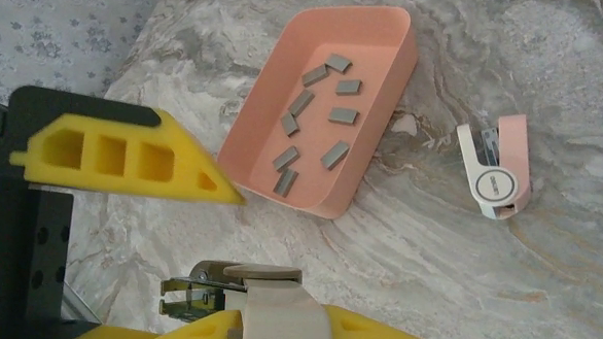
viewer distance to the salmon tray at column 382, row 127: 32.3 cm
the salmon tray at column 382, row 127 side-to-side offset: 8.6 cm right
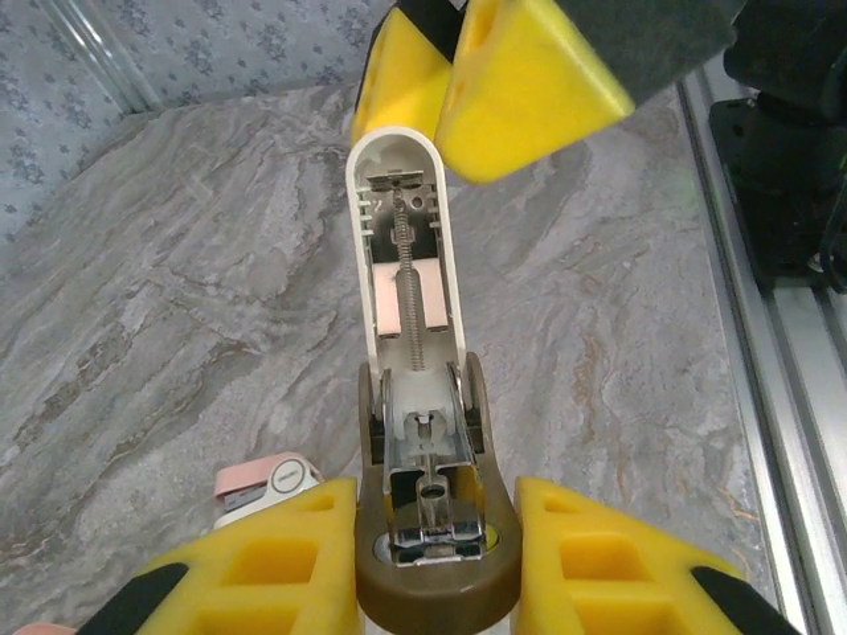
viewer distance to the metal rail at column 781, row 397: 29.0 cm
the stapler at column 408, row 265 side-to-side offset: 0.7 cm left
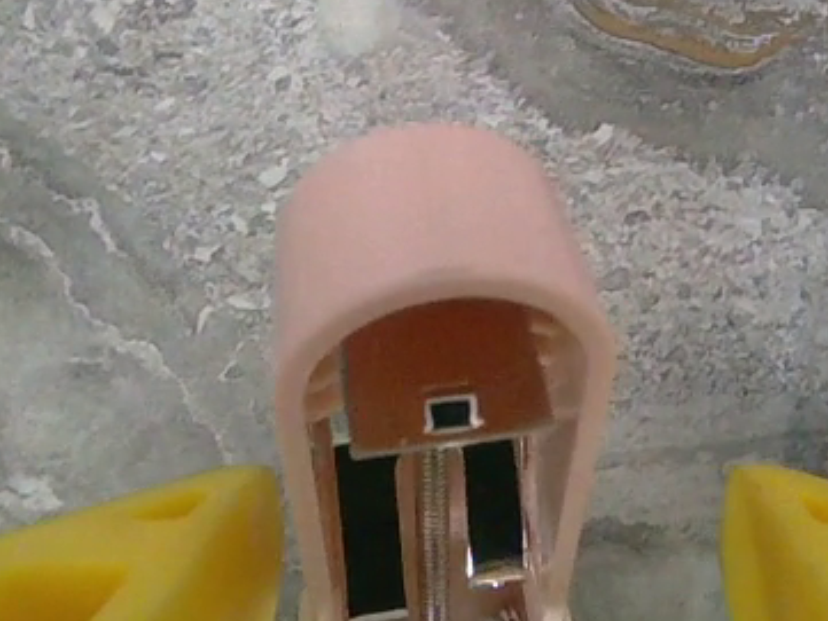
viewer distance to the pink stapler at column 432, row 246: 5.3 cm
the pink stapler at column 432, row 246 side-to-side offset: 0.4 cm left
